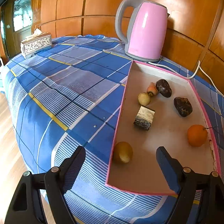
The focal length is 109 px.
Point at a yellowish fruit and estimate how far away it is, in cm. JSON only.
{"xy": [123, 151], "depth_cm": 11.7}
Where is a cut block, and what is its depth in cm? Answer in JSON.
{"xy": [144, 118], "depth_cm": 14.7}
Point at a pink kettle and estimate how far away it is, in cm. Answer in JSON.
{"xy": [144, 28], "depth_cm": 25.1}
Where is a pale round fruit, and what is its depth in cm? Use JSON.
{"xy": [144, 98], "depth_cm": 18.3}
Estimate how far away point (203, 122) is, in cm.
18.3
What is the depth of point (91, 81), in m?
0.230
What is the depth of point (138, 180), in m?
0.119
